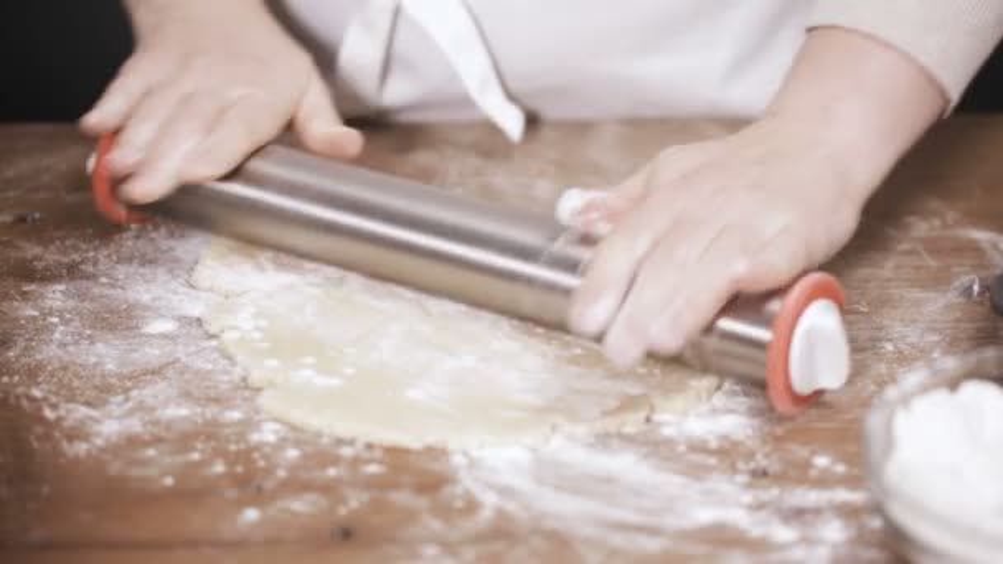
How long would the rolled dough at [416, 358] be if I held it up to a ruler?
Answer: 10.3 inches.
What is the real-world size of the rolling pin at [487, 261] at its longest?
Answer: 16.1 inches.
